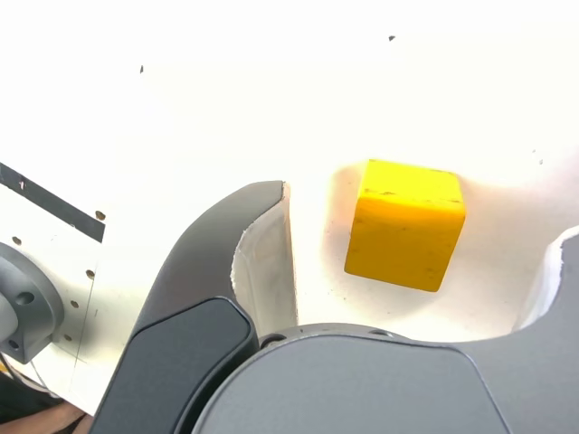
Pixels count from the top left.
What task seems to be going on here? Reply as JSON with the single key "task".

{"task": "picking up a block with a gripper"}

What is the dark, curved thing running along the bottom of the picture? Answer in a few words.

A robot gripper

depth of the surface at (73, 127) relative to the surface at (33, 14), how much more
(Unit: cm)

2.9 cm

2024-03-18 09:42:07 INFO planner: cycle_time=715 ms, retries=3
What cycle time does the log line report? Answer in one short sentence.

The cycle time reported is 715 ms.

From the camera, how far is the surface at (404, 334) (cm)?

21.8 cm

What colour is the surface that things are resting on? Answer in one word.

White

Is the surface at (249, 64) nearer to the camera than the yellow cube at (405, 224), or the other way round?

The yellow cube at (405, 224)

